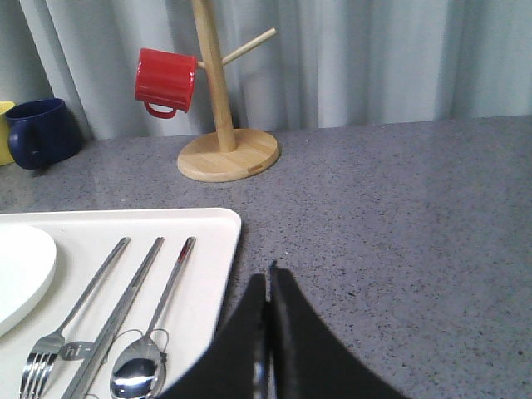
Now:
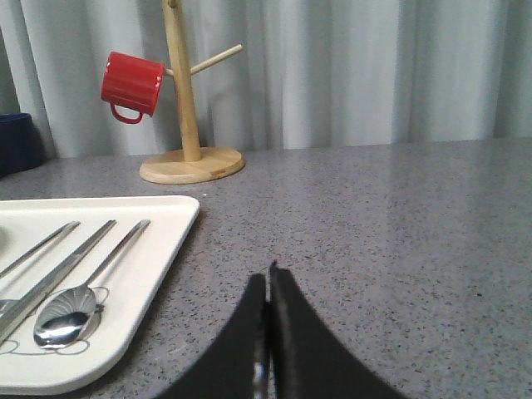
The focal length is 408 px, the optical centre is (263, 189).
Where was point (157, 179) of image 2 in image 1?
[196, 177]
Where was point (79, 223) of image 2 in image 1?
[129, 239]
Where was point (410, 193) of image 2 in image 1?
[453, 201]
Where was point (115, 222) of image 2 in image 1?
[163, 239]
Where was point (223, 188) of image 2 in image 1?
[261, 189]
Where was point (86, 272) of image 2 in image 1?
[145, 309]
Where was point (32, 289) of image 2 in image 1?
[101, 333]
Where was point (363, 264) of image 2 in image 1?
[405, 307]
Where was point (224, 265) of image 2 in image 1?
hidden
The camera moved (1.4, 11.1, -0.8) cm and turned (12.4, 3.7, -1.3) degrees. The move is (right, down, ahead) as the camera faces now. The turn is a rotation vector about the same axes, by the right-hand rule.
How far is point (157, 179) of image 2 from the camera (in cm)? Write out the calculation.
In image 1: (196, 177)
Lens distortion: small
With the camera's turn undone = (196, 177) rotated by (-12.4, -3.7, 1.3) degrees = (166, 265)
Disparity in y = 265 - 179 = 86 px
Pixels from centre = 265 - 189 = 76 px
Depth = (focal length · move down - pixels from centre · move ahead) / disparity = (408 · 11.1 - 76 · (-0.8)) / 86 = (4528.8 - (-60.8)) / 86 = 4589.6 / 86 = 53.4 cm
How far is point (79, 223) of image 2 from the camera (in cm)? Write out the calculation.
In image 1: (129, 239)
Lens distortion: small
With the camera's turn undone = (129, 239) rotated by (-12.4, -3.7, 1.3) degrees = (89, 331)
Disparity in y = 331 - 223 = 108 px
Pixels from centre = 331 - 189 = 142 px
Depth = (focal length · move down - pixels from centre · move ahead) / disparity = (408 · 11.1 - 142 · (-0.8)) / 108 = (4528.8 - (-113.6)) / 108 = 4642.4 / 108 = 43.0 cm
